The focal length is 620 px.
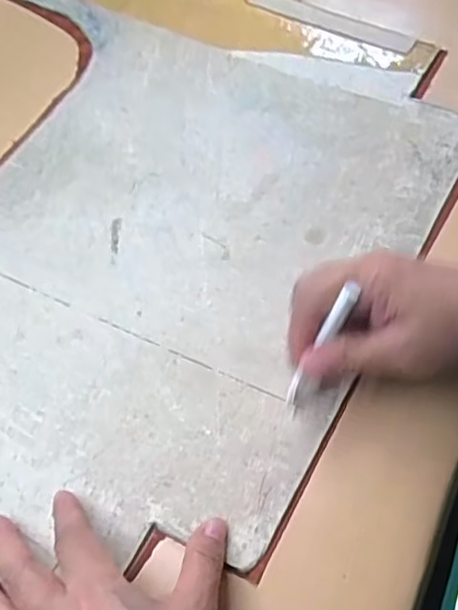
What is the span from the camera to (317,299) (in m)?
0.31

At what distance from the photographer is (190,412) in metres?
0.34

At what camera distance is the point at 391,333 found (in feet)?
0.96

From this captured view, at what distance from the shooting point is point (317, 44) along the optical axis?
51.5 cm

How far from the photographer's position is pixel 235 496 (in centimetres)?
31.3

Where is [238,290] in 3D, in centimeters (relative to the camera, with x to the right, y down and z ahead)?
(0.7, -0.7, 38.8)

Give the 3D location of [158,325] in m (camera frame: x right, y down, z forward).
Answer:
(-0.040, 0.015, 0.381)

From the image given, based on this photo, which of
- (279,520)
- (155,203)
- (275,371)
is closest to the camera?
(279,520)

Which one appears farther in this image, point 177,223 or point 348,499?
point 177,223

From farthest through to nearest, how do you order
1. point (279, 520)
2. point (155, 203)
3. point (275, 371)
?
1. point (155, 203)
2. point (275, 371)
3. point (279, 520)

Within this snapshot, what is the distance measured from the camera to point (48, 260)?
1.354 feet

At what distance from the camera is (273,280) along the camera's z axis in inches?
15.29

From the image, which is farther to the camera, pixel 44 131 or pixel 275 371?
pixel 44 131

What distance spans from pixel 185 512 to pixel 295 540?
0.195ft

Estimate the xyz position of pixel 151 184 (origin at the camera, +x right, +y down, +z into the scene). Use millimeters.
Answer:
(-47, -73, 440)

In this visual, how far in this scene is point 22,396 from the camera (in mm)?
360

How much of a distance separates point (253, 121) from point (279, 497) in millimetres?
271

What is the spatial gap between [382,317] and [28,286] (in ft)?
0.72

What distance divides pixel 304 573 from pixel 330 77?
0.36 metres

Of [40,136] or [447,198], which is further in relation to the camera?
[40,136]

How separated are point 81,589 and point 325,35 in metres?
0.43

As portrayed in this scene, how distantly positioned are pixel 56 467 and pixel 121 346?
79mm

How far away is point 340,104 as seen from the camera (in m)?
0.47
